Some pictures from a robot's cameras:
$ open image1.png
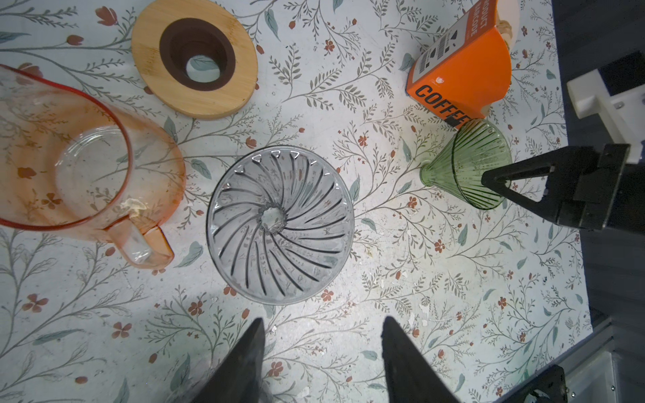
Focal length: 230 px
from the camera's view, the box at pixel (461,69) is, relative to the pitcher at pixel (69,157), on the right.
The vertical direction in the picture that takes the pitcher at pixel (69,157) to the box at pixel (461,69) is up.
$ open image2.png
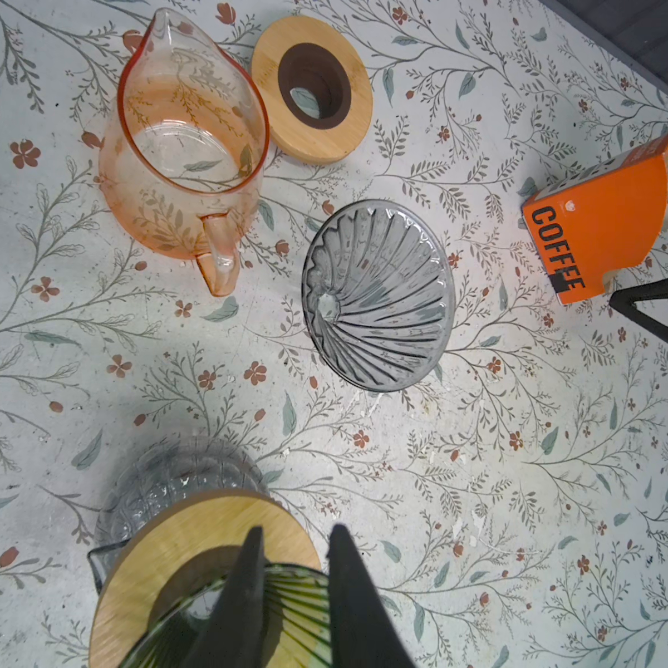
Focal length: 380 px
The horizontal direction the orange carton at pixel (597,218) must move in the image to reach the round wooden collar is left.
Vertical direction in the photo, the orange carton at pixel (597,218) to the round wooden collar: up.
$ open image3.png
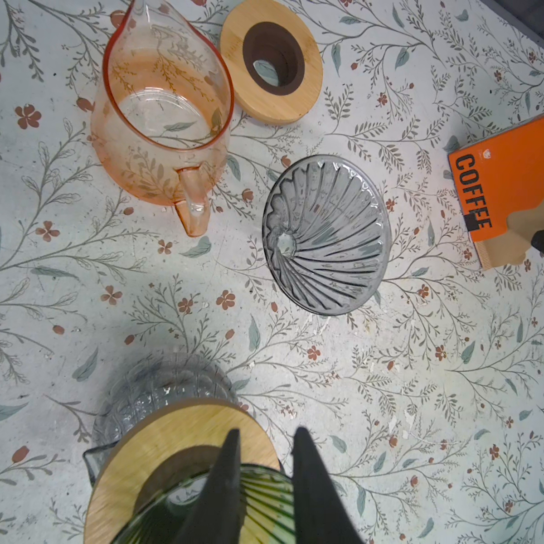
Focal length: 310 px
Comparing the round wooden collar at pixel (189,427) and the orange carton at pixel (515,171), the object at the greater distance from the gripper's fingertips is the orange carton.
